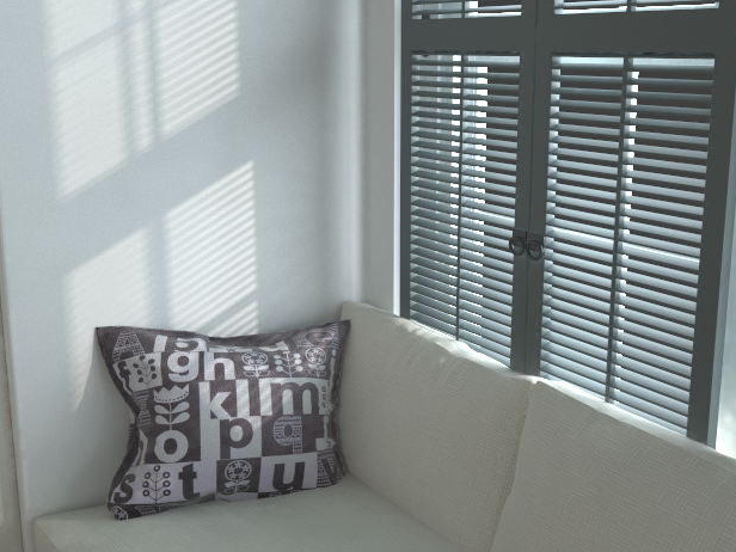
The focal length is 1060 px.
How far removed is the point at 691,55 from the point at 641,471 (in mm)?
603

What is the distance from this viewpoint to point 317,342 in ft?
7.35

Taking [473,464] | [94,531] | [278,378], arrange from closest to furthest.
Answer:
[473,464] → [94,531] → [278,378]

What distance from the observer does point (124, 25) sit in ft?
6.71

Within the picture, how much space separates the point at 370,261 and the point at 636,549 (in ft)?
3.51

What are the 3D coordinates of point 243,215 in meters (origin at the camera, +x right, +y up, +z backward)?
(-0.26, 0.13, -2.24)

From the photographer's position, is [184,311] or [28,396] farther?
[184,311]

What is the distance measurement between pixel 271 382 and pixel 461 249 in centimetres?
47

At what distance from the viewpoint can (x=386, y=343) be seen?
2.18 m

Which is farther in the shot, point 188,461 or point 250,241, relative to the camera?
point 250,241

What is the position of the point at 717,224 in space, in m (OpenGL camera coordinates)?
(0.49, 0.07, -1.49)

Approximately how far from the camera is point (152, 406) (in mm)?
2081

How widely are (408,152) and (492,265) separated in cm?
35

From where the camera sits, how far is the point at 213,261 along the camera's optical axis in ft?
7.30

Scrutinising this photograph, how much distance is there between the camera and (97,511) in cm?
210

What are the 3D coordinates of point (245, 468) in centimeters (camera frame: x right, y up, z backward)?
(-24, -38, -209)

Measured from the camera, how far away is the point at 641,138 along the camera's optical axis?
1599 mm

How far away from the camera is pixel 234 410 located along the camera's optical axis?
2090 mm

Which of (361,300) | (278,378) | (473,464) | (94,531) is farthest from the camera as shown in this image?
(361,300)

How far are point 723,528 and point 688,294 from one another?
0.34m

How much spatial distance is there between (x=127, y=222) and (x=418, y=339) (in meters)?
0.62

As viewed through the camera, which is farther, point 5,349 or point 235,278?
point 235,278

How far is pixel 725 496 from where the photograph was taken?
4.69ft
